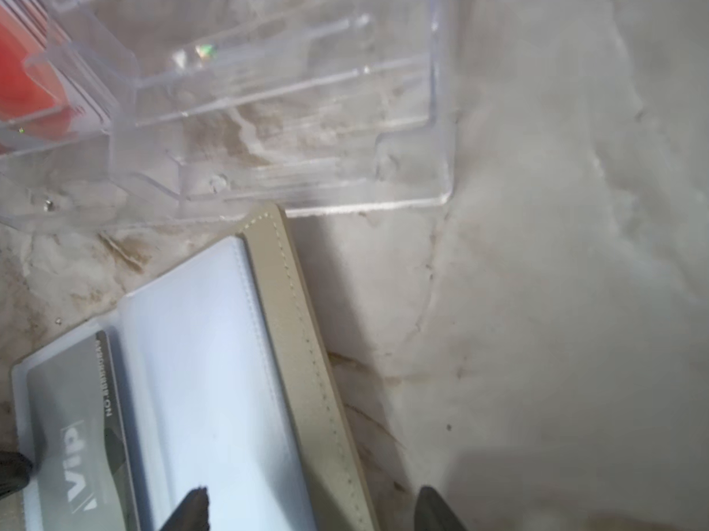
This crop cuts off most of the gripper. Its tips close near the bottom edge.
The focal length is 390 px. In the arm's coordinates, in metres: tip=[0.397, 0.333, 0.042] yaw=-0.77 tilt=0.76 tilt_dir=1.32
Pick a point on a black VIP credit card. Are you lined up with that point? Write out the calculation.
Black VIP credit card: pixel (83, 475)
Spot straight below the gripper: (326, 502)
Gap right in the image ≈ -0.097 m
Gap up in the image ≈ -0.005 m, after correcting for the viewing angle (in raw pixels, the point is above the landing spot)
Image right, in the arm's axes = (cos(yaw), sin(yaw)) = (cos(-0.77), sin(-0.77)) = (0.718, -0.696)
Image up, in the arm's axes = (-sin(yaw), cos(yaw)) = (0.696, 0.718)
Move = gap right * image right + gap up * image up = -0.097 * (0.718, -0.696) + (-0.005) * (0.696, 0.718) = (-0.073, 0.064) m
Target = tip + move = (0.397, 0.333) + (-0.073, 0.064) = (0.324, 0.397) m
Length of the move = sqrt((-0.073)^2 + 0.064^2) = 0.097 m
Lined up (within 0.02 m)? 0.097 >= 0.02, so no
